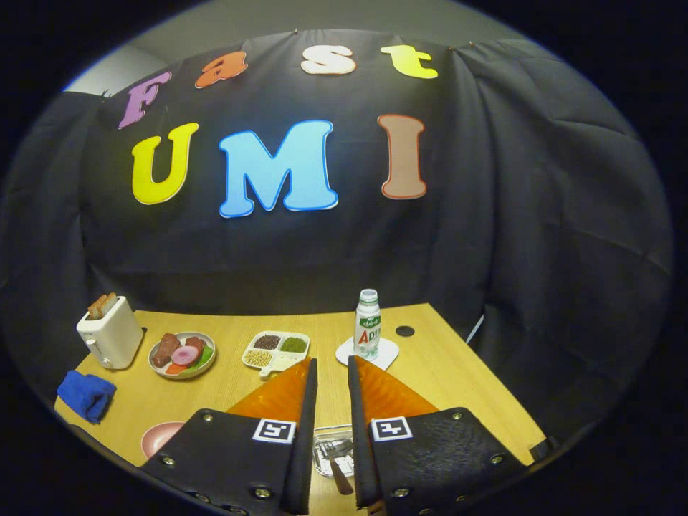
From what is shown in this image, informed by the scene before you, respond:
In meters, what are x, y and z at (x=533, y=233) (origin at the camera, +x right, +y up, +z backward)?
(0.560, 0.088, -0.525)

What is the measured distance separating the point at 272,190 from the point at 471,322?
0.88 m

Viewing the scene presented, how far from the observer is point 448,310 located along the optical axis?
78.4cm

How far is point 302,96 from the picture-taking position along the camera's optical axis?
518mm

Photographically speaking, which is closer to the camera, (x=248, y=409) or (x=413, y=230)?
(x=248, y=409)

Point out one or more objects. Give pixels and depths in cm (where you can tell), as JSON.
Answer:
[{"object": "wire cutlery holder", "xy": [327, 438]}, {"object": "pink plate", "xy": [161, 437]}, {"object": "wooden table", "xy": [443, 387], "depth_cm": 39.0}, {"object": "blue cloth", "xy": [87, 394]}, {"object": "white toaster", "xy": [108, 332]}, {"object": "small bottle", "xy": [367, 325], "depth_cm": 45.7}]

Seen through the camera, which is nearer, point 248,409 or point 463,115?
point 248,409

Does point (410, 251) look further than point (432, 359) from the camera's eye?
Yes

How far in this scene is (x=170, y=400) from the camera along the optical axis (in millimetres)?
290

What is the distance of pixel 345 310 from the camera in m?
0.75

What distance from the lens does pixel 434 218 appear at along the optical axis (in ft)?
2.26

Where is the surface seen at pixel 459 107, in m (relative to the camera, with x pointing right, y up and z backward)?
(0.396, 0.588, -0.567)

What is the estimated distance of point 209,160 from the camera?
0.55 meters

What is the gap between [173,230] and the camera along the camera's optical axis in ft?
1.95

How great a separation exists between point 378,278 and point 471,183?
18.71 inches

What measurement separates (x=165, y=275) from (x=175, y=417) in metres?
0.56

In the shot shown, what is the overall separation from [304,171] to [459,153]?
49.2 cm

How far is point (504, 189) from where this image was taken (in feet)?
1.96
